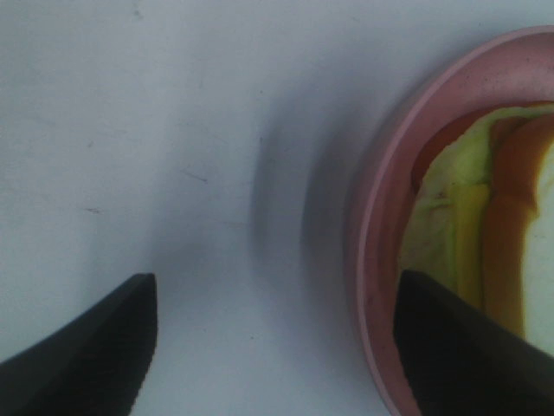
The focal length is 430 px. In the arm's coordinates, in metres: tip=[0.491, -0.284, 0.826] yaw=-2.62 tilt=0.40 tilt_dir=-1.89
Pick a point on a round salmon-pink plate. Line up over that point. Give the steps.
Round salmon-pink plate: at (508, 71)
Where the gripper would land: (225, 247)
Offset right in the image ≈ 0.129 m
Offset up in the image ≈ 0.079 m
Image right, in the arm's axes = (cos(yaw), sin(yaw)) = (cos(-2.62), sin(-2.62)) = (-0.867, -0.498)
Image up, in the arm's axes = (-sin(yaw), cos(yaw)) = (0.498, -0.867)
Move = offset right × image right + offset up × image up = 0.129 × (-0.867, -0.498) + 0.079 × (0.498, -0.867) = (-0.073, -0.133) m
New position = tip + move = (0.491, -0.284) + (-0.073, -0.133) = (0.418, -0.417) m
Length of the move = √((-0.073)² + (-0.133)²) = 0.152 m
Lined up before the move (within 0.02 m)? 0.152 ≥ 0.02, so no
